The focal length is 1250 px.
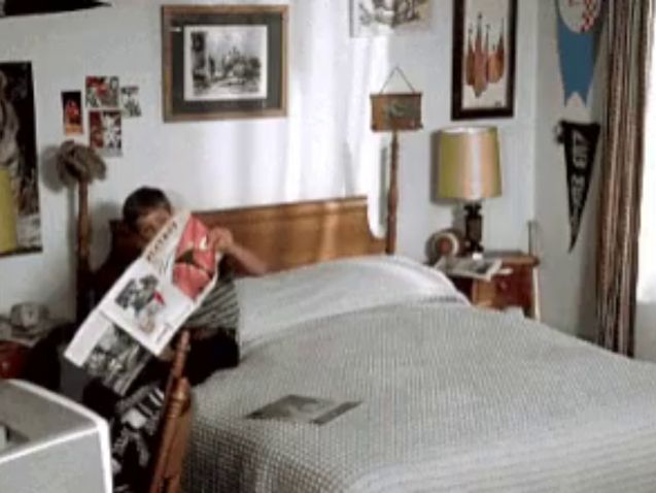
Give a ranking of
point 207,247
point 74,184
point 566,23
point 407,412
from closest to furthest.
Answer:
point 207,247
point 407,412
point 74,184
point 566,23

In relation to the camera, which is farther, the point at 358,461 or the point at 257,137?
the point at 257,137

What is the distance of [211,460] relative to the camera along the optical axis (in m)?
3.39

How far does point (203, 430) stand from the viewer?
346cm

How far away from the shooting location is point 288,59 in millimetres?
4820

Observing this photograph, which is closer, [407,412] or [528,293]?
[407,412]

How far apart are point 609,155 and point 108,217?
200 centimetres

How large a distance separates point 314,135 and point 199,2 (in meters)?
0.73

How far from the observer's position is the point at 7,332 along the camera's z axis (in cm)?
407

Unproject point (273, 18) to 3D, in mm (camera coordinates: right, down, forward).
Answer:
(-205, -859, 4736)

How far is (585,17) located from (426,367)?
6.70ft

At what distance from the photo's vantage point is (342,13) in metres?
4.96

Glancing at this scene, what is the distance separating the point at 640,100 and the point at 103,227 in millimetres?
2114

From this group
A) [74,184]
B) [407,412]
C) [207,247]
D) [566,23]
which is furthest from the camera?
[566,23]

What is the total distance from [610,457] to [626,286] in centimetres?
175

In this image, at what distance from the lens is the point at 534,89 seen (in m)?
5.56

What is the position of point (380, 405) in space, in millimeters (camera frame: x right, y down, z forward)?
(145, 440, 3464)

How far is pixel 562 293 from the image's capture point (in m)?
5.57

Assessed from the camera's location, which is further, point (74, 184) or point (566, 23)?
point (566, 23)

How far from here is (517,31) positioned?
214 inches

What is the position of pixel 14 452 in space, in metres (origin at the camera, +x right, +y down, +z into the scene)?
(-0.39, 0.26, 1.58)

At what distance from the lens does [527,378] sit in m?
3.73

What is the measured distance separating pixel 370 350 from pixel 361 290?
442 millimetres
